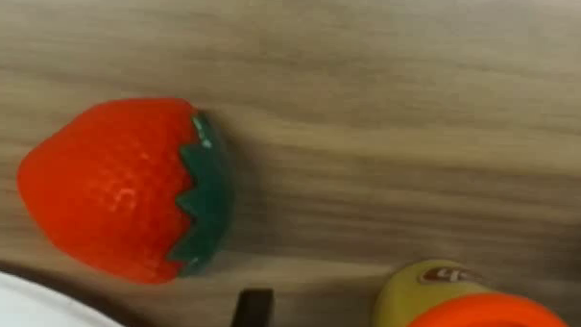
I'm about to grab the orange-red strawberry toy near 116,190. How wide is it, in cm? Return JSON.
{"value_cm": 4.7}

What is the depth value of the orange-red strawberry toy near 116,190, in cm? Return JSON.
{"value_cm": 15.3}

